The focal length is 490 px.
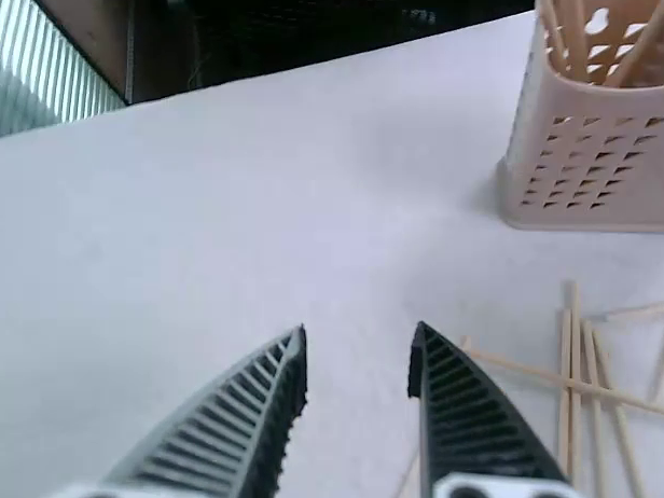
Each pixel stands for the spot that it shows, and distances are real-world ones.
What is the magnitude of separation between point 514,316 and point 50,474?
357 mm

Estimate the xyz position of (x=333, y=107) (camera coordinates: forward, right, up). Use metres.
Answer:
(0.457, 0.002, 0.133)

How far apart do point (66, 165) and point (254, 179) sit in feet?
0.646

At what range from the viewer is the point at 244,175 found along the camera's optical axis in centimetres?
44.0

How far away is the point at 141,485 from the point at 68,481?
342 mm

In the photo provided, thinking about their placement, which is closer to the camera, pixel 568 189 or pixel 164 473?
pixel 164 473

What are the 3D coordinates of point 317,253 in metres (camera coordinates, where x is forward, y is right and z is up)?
(0.395, -0.012, -0.004)

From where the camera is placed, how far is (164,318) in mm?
394

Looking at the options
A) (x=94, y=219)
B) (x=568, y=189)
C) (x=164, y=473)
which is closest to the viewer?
(x=164, y=473)

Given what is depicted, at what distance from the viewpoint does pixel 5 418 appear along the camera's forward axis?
38.0 cm

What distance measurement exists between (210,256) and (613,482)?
32.8 centimetres

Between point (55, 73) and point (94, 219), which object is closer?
point (94, 219)

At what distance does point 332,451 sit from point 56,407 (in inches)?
8.58

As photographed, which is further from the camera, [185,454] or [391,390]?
[391,390]

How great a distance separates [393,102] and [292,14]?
402 millimetres

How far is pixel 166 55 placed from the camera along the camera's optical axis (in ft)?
4.477

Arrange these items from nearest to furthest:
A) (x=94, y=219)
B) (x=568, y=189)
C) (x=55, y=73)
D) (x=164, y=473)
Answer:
(x=164, y=473)
(x=568, y=189)
(x=94, y=219)
(x=55, y=73)

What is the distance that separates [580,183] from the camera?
319mm

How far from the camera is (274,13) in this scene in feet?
2.475

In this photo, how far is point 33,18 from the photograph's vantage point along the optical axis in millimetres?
928

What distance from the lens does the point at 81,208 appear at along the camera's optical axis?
45.4 cm

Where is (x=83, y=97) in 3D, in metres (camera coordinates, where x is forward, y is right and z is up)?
(1.045, -0.530, 0.323)

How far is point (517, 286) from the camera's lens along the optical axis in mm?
358
